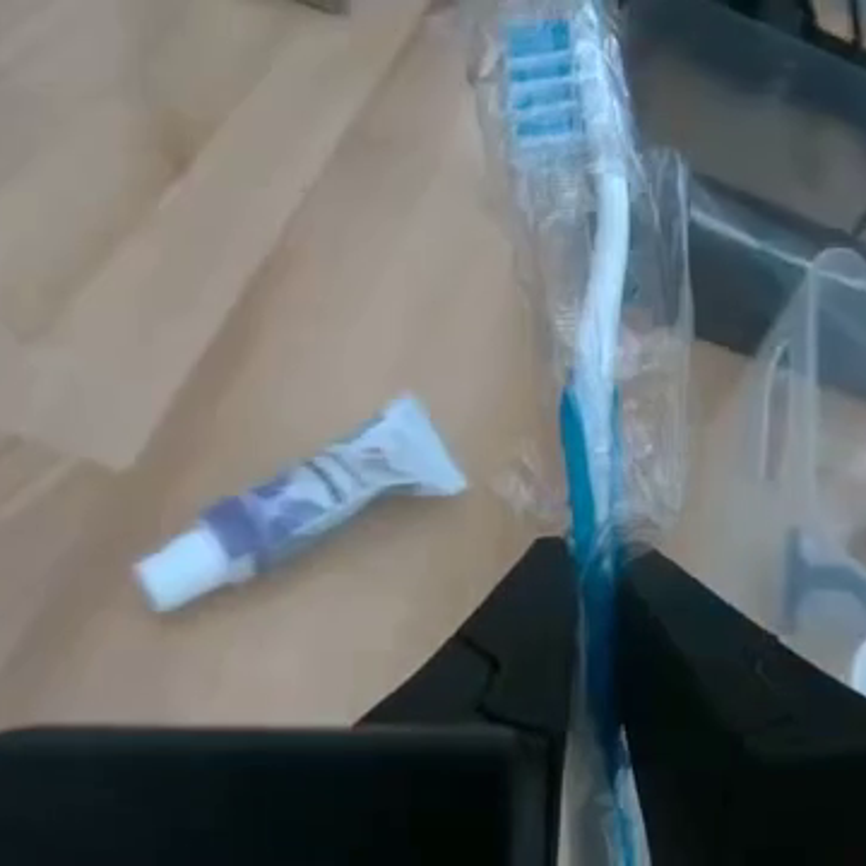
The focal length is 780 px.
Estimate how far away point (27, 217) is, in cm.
27.5
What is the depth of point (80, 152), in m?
0.299
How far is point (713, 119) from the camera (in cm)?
46.0
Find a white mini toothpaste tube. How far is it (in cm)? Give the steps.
Pixel: (388, 458)
Endpoints: (142, 588), (439, 440)
Size in pixels = sqrt((439 - 142)^2 + (588 - 440)^2) = 332 px
Real size: about 9.8 cm
Depth = focal length * real size / size in pixels = 780 * 9.8 / 332 = 23.0 cm
